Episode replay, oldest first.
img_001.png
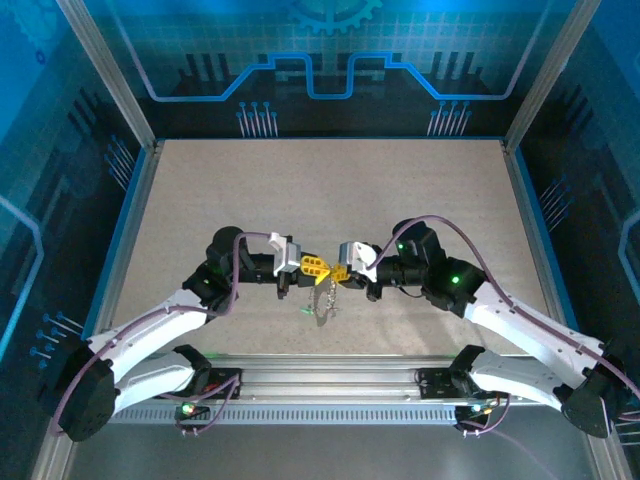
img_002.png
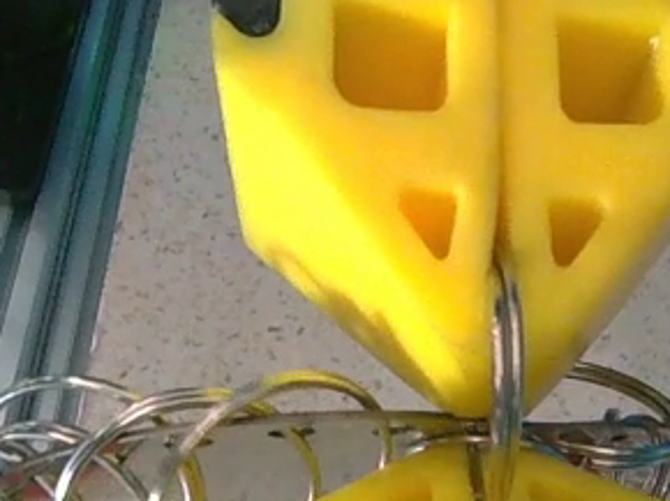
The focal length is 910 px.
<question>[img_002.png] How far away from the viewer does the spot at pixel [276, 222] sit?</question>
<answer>8.9 cm</answer>
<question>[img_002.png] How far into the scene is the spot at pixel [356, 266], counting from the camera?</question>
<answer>8.1 cm</answer>
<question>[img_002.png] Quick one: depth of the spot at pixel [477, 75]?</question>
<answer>7.7 cm</answer>
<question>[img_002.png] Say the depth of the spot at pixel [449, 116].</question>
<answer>7.7 cm</answer>
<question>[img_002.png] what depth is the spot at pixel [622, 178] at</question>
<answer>7.6 cm</answer>
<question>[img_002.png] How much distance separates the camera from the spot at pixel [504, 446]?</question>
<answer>7.6 cm</answer>
